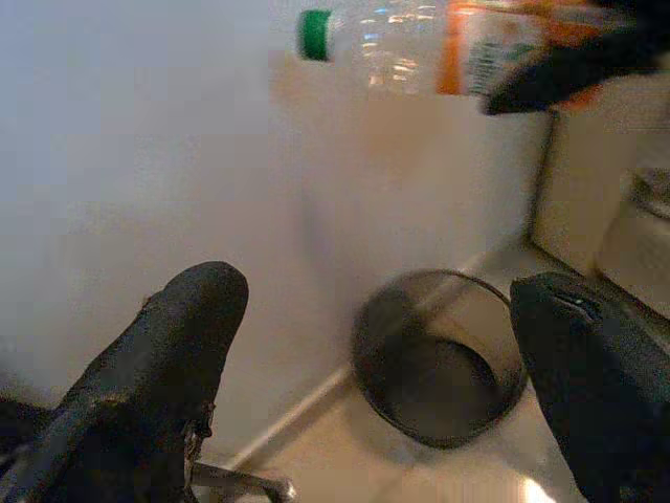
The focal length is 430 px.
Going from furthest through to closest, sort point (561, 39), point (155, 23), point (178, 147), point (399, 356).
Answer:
point (399, 356), point (178, 147), point (155, 23), point (561, 39)

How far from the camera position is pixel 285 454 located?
0.810m

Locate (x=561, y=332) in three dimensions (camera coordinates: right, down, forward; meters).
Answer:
(0.042, 0.014, 0.080)

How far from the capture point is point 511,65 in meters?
0.243

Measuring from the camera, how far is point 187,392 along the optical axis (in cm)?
7.2

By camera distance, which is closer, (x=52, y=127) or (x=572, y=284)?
(x=572, y=284)

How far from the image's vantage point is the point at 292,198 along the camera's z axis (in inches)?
17.64

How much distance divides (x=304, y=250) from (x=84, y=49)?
30.2cm

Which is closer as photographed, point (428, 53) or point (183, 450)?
point (183, 450)

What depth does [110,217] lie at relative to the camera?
33.3 cm

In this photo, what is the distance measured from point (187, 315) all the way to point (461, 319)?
812 millimetres

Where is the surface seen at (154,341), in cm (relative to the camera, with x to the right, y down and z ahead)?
(-2.9, 1.4, 6.8)

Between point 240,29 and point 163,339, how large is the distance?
0.299 meters

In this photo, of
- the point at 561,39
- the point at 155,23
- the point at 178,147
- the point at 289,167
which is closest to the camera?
the point at 561,39

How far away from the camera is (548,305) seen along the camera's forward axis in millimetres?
84

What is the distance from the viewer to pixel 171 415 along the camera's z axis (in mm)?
67

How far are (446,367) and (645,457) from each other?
798 millimetres

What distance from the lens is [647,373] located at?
0.206 feet

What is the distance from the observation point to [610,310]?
7.6cm

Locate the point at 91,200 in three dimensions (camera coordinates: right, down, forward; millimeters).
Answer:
(-182, -40, 316)

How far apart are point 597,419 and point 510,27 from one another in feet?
0.756

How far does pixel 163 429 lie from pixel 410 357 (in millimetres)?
808

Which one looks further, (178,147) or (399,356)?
(399,356)
